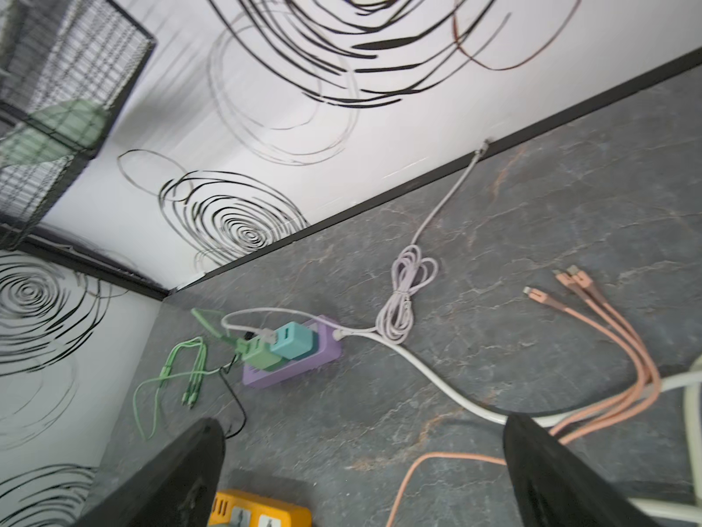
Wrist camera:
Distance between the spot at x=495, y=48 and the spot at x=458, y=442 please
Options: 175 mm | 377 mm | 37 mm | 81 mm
377 mm

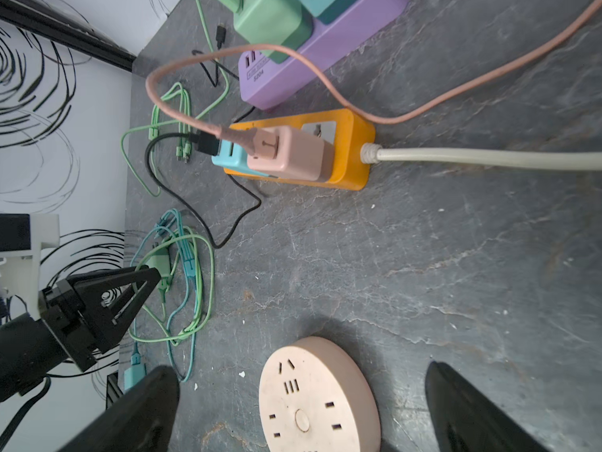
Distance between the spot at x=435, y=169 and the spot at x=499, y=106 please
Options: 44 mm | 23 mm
44 mm

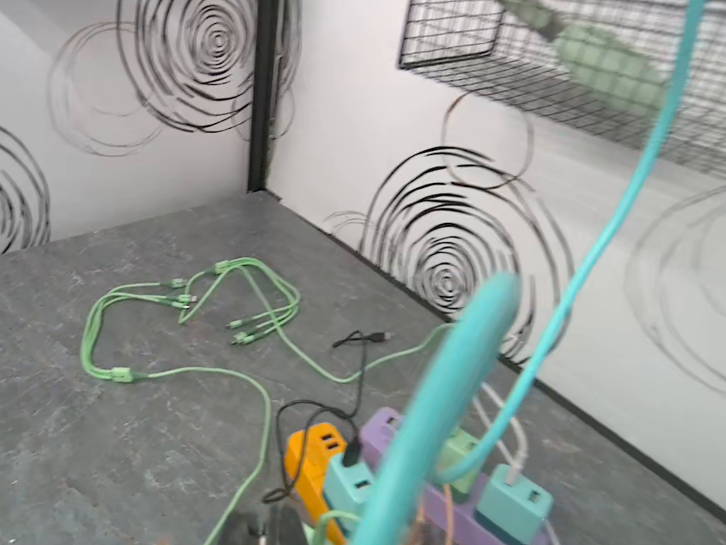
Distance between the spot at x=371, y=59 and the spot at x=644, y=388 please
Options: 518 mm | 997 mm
518 mm

